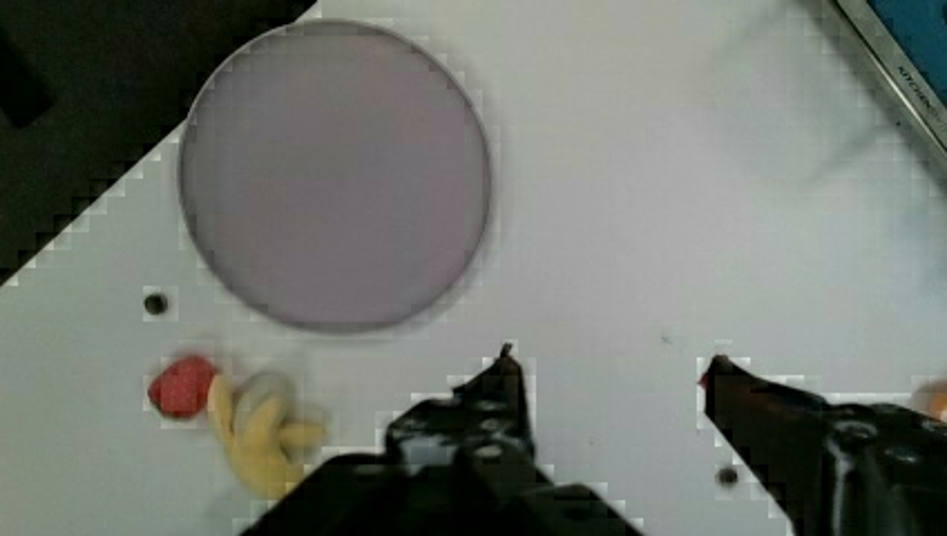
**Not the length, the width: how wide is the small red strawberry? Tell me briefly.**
0.054 m wide.

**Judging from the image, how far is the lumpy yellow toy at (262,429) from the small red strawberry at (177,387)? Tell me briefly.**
My estimate is 0.077 m.

